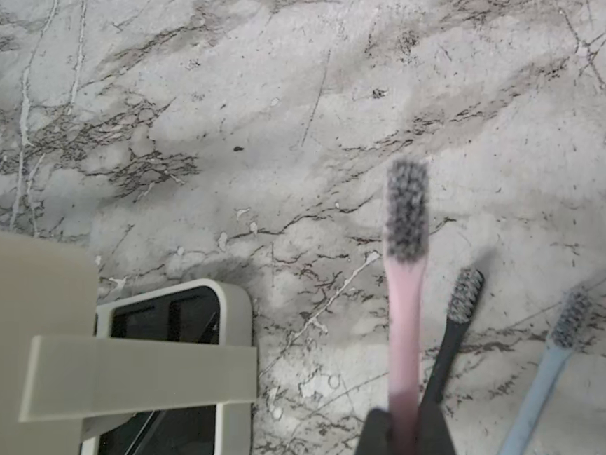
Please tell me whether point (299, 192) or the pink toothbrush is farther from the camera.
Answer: point (299, 192)
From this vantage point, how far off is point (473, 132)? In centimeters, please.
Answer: about 20.4 cm
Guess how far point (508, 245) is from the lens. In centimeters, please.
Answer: about 18.4 cm
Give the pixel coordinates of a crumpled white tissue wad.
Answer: I'd need a view that shows the crumpled white tissue wad, and this one doesn't.
